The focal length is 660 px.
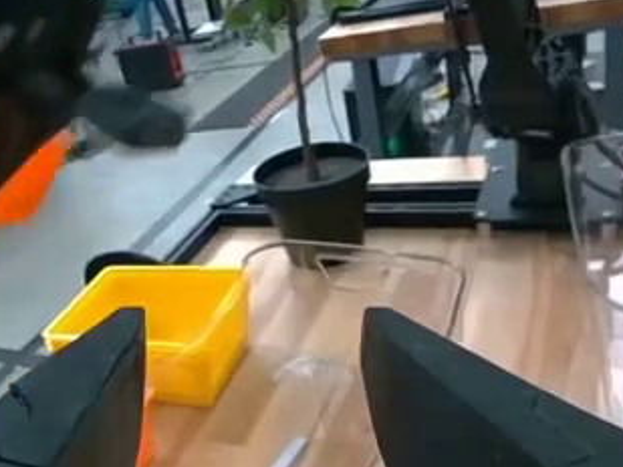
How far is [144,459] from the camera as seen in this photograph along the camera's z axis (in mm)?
481

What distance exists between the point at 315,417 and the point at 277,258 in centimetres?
25.5

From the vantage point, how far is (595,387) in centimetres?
49.2

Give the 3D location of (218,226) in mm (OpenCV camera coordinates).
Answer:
(-118, -9, 811)

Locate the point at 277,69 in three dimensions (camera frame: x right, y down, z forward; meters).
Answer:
(-0.256, -1.168, 4.654)

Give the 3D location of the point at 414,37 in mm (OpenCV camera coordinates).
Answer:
(245, -484, 1662)

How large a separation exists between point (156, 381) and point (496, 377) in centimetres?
47.9

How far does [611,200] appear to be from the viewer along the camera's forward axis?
65.0 cm

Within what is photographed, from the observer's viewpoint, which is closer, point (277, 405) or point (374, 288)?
point (277, 405)

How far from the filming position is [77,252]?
279.7cm

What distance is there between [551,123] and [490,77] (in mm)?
71

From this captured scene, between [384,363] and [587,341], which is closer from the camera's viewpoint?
[384,363]

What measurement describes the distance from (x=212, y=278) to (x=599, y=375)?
30.7 cm

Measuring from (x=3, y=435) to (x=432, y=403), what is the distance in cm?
5.1

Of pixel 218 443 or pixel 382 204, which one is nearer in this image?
pixel 218 443

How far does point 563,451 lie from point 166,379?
19.21 inches

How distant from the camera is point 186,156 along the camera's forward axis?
3.63 m

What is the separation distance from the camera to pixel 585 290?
59.1 centimetres

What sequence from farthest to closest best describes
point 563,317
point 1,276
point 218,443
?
point 1,276 → point 563,317 → point 218,443

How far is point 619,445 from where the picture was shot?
0.07m

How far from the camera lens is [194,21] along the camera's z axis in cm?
530.3

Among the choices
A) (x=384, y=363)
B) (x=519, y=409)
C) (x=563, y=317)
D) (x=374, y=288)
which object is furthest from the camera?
(x=374, y=288)

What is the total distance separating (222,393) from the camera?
54.5cm
